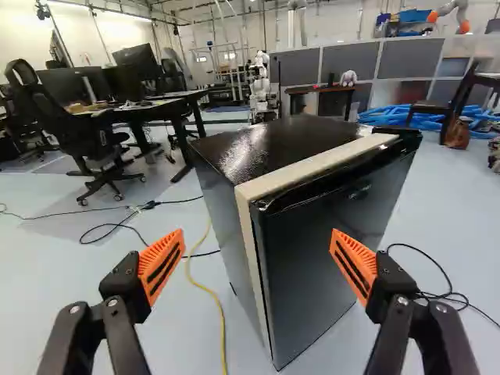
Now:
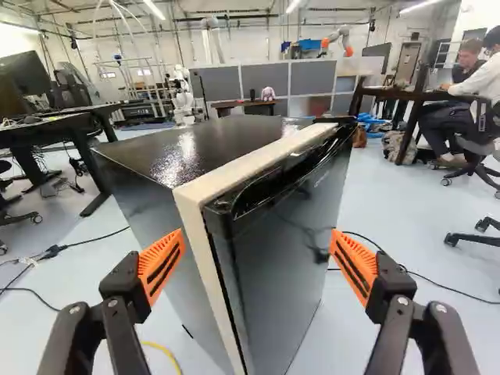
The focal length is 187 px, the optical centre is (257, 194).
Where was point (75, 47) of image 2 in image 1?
[176, 33]
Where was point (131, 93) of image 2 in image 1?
[217, 76]
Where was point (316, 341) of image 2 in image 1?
[340, 335]
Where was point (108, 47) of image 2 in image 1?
[203, 32]
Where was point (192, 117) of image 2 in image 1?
[265, 103]
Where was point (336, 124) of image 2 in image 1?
[396, 136]
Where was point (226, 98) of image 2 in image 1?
[302, 83]
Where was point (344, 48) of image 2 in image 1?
[459, 23]
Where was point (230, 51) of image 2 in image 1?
[316, 28]
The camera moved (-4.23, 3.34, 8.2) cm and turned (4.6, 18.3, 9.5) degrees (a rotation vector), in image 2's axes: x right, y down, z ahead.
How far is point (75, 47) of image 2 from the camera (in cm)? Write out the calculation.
In image 1: (176, 33)
Lens distortion: too large to triangulate
Estimated depth ≈ 477.6 cm
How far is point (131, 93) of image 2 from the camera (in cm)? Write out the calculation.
In image 1: (217, 76)
Lens distortion: small
With the camera's turn undone = (217, 76) rotated by (-4.6, -18.3, -9.5) degrees = (131, 95)
Parallax in y = 95 - 93 = 2 px, too small to triangulate
Estimated depth ≈ 535.5 cm
